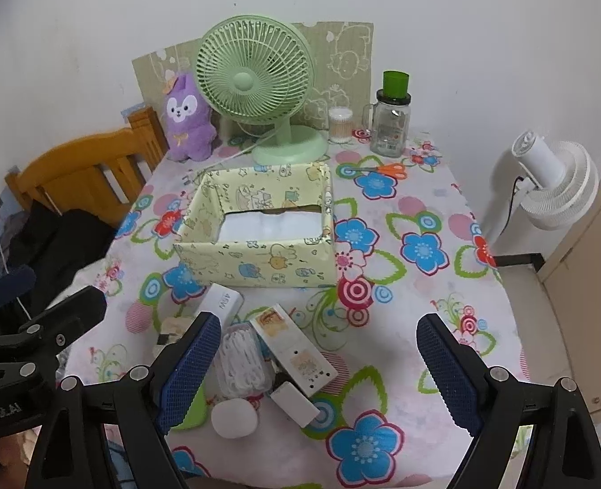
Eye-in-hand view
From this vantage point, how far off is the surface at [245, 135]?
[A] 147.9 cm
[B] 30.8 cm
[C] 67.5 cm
[C] 67.5 cm
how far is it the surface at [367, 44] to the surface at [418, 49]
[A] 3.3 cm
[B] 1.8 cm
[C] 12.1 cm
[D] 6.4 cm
[C] 12.1 cm
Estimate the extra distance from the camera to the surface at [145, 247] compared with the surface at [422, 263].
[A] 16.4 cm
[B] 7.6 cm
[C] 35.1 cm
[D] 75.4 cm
[B] 7.6 cm
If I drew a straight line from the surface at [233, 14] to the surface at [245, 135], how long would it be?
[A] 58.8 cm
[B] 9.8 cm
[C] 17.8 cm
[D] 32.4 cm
[D] 32.4 cm
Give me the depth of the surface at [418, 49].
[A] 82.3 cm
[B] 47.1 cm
[B] 47.1 cm
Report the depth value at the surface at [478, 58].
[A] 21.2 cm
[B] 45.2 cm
[B] 45.2 cm
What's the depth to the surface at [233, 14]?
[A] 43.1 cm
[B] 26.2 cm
[A] 43.1 cm
